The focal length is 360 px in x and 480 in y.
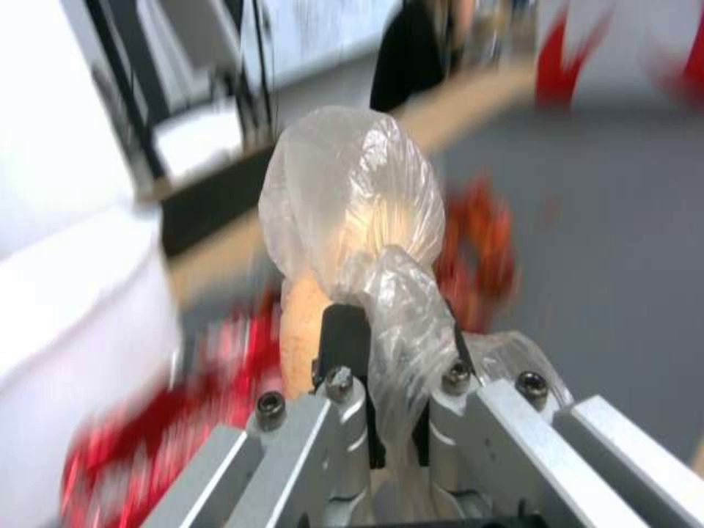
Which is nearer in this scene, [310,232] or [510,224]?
[310,232]

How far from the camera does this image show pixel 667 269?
264 mm

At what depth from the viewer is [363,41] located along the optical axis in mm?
2723

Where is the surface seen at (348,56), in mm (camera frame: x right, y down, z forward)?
(-25, -1197, 2673)

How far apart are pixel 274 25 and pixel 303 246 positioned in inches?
99.47

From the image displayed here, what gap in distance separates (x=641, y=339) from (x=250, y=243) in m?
0.46

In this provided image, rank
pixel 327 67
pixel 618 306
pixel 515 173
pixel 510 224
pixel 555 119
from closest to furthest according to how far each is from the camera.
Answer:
pixel 618 306, pixel 510 224, pixel 515 173, pixel 555 119, pixel 327 67

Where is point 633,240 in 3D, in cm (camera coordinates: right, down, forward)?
(24.0, -1.8, 30.1)

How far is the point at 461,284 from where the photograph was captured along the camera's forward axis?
11.62 inches

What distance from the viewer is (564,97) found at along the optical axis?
2.065ft

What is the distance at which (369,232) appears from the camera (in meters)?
0.15

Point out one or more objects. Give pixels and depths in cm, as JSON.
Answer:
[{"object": "knotted bag", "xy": [352, 198], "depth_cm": 15.0}]

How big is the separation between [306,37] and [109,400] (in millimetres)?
2599

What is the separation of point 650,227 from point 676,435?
186 mm

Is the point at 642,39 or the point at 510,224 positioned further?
the point at 642,39

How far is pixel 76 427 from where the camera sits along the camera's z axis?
0.21m

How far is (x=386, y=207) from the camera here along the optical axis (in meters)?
0.15

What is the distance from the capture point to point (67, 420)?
0.20 meters
